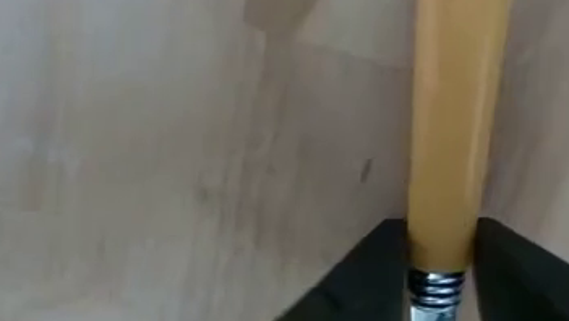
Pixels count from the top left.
Input: So how far away from us is the yellow-handled utensil at [464, 41] in this picture?
A. 7.7cm
B. 4.0cm
Output: A
Input: Camera distance of pixel [98, 218]?
A. 2.3cm
B. 1.1cm
C. 9.8cm
D. 4.7cm
Output: C
Input: Depth estimate for pixel [34, 252], please.
A. 10.1cm
B. 6.6cm
Output: A
Input: What is the Euclidean distance between pixel [98, 218] and the yellow-handled utensil at [464, 41]?
A. 3.2cm
B. 15.0cm
C. 6.9cm
D. 32.6cm
Output: C
Input: How far is pixel [331, 54] from me, looking through this camera?
A. 14.4cm
B. 24.4cm
C. 41.4cm
D. 8.5cm
Output: D
Input: Range to pixel [18, 153]?
A. 9.4cm
B. 2.7cm
C. 5.1cm
Output: A
Input: Could you tell me how far apart pixel [18, 153] and pixel [34, 252] really are?
Output: 1.9cm
Input: So how far away from us is pixel [213, 130] in this picture?
A. 9.1cm
B. 6.3cm
C. 4.3cm
Output: A
